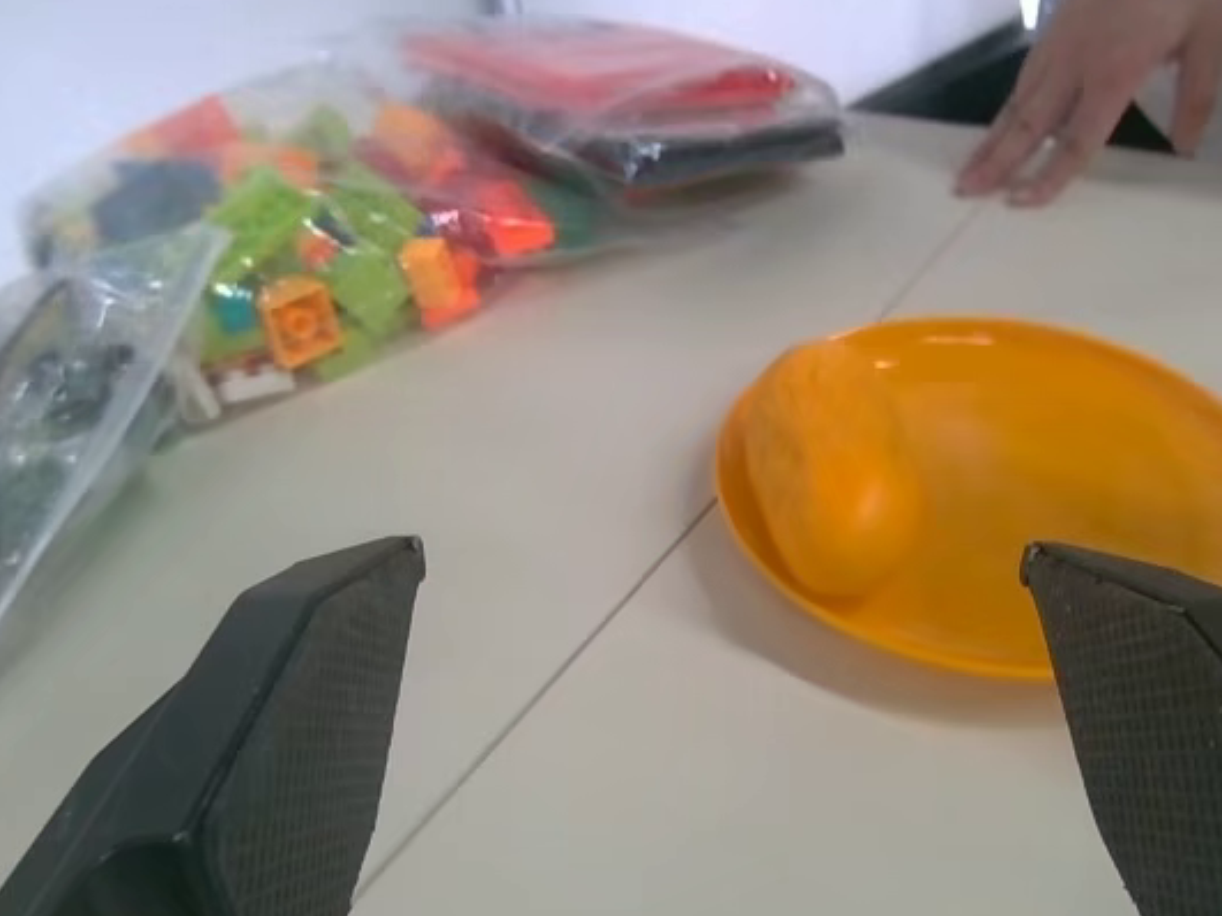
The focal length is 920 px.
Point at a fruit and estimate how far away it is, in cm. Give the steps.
Pixel: (829, 479)
Edges: (754, 490), (905, 451)
Apparent size = √((905 − 754)² + (490 − 451)²) = 156 px
Physical size ≈ 5.1 cm
Distance from the camera = focal length × physical size / apparent size = 920 × 5.1 / 156 = 30.1 cm
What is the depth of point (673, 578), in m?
0.328
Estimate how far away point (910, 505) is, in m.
0.288
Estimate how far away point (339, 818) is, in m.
0.078
